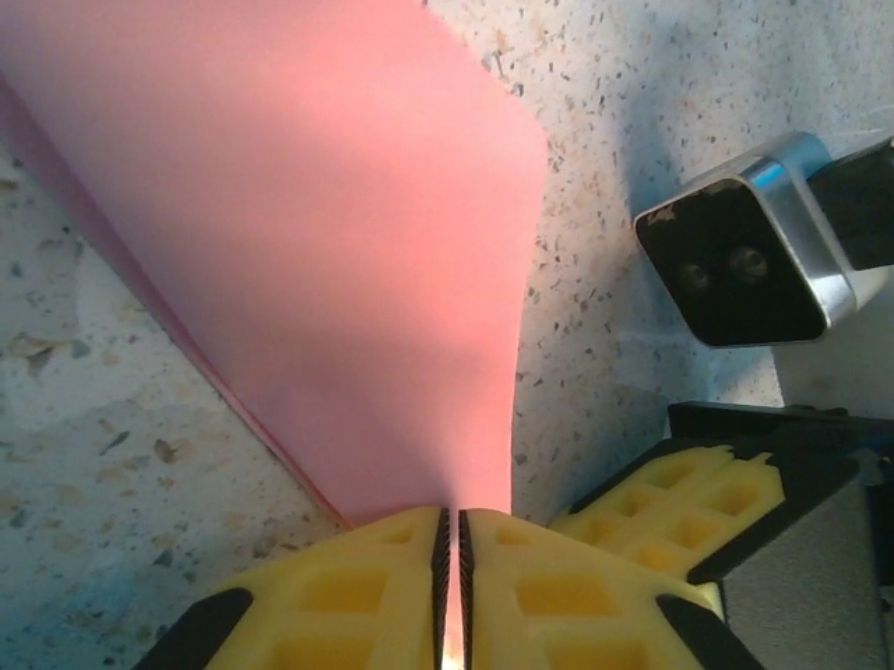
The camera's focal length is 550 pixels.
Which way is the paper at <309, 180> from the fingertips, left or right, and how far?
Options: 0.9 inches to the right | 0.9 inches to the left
0.9 inches to the left

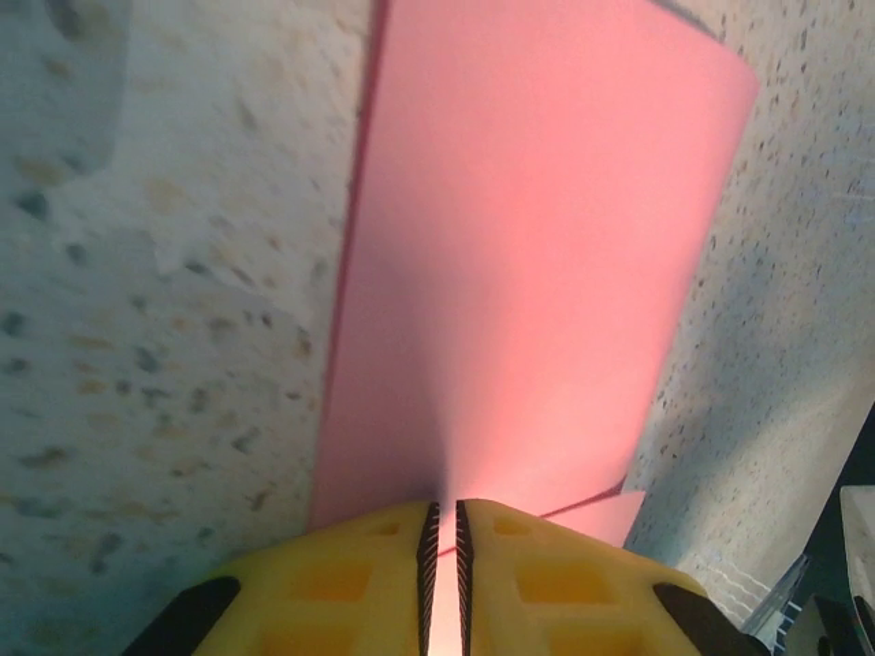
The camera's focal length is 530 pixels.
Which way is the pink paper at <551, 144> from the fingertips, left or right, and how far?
0.6 inches to the right

